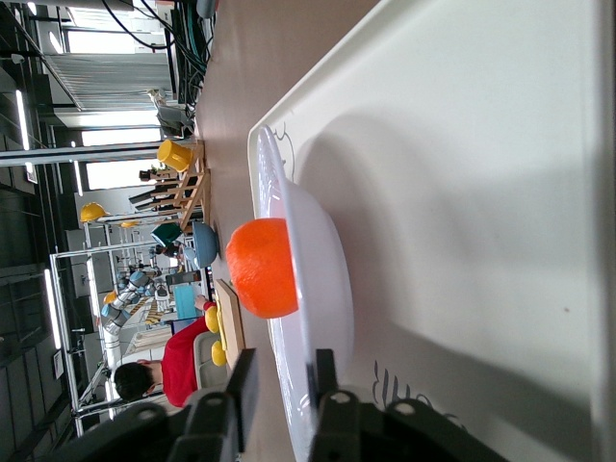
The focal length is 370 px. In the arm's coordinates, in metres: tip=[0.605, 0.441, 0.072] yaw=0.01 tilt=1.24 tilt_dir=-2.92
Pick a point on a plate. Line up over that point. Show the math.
Plate: pixel (321, 324)
Going straight down, the gripper lands at: (413, 336)
Offset right in the picture ≈ -0.008 m
Offset up in the picture ≈ 0.013 m
Picture right, in the arm's axes = (cos(yaw), sin(yaw)) = (cos(0.01), sin(0.01)) = (1.000, 0.010)
Picture up, in the arm's axes = (-sin(yaw), cos(yaw)) = (-0.010, 1.000)
Move = offset right · picture right + offset up · picture up = -0.008 · (1.000, 0.010) + 0.013 · (-0.010, 1.000) = (-0.008, 0.013) m
Goal = tip + move = (0.605, 0.441) + (-0.008, 0.013) = (0.597, 0.454) m
Distance to move = √((-0.008)² + 0.013²) = 0.015 m
Lined up before moving (within 0.02 m)? 0.015 < 0.02, so yes
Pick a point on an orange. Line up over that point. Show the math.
Orange: pixel (257, 247)
Going straight down, the gripper lands at: (413, 336)
Offset right in the picture ≈ -0.078 m
Offset up in the picture ≈ 0.029 m
Picture right, in the arm's axes = (cos(yaw), sin(yaw)) = (cos(0.01), sin(0.01)) = (1.000, 0.010)
Picture up, in the arm's axes = (-sin(yaw), cos(yaw)) = (-0.010, 1.000)
Move = offset right · picture right + offset up · picture up = -0.078 · (1.000, 0.010) + 0.029 · (-0.010, 1.000) = (-0.078, 0.028) m
Goal = tip + move = (0.605, 0.441) + (-0.078, 0.028) = (0.527, 0.469) m
Distance to move = √((-0.078)² + 0.028²) = 0.083 m
Lined up before moving (within 0.02 m)? 0.083 ≥ 0.02, so no
